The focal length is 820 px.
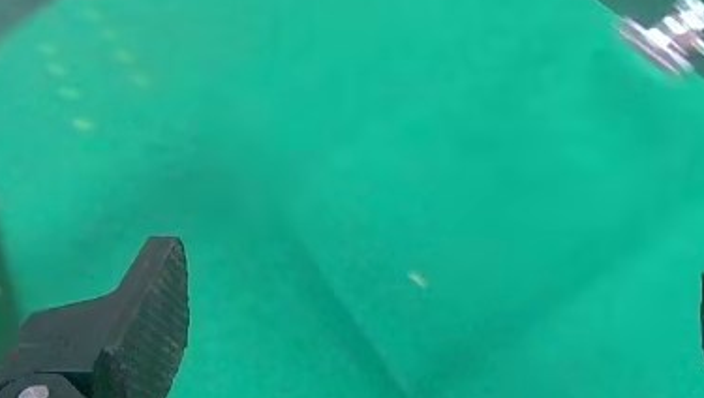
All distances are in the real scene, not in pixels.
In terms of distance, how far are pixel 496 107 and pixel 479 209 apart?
0.298 feet

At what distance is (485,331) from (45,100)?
624 millimetres

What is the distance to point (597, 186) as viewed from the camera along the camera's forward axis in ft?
1.820

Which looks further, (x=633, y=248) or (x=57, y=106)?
(x=57, y=106)

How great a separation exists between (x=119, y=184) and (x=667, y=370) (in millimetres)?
538

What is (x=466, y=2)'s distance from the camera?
708 millimetres

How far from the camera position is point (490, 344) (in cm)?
52.8

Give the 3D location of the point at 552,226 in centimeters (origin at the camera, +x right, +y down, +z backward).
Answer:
(13.8, 1.9, -55.3)

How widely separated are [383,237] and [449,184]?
0.208 ft

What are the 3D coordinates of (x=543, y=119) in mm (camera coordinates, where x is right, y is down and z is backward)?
(144, -59, -606)

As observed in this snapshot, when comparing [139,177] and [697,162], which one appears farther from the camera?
[139,177]

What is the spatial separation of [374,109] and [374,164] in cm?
5.6

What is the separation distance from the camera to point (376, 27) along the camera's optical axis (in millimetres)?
745

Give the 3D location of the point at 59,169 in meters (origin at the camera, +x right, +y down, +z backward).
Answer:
(-0.300, -0.029, -0.861)

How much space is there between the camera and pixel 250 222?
691mm

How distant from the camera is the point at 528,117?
24.17 inches

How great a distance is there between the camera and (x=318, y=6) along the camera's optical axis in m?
0.797

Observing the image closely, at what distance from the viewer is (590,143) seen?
1.889 feet

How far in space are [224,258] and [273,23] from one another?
0.848 feet

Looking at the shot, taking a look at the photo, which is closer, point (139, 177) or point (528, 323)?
point (528, 323)

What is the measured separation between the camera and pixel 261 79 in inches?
30.74
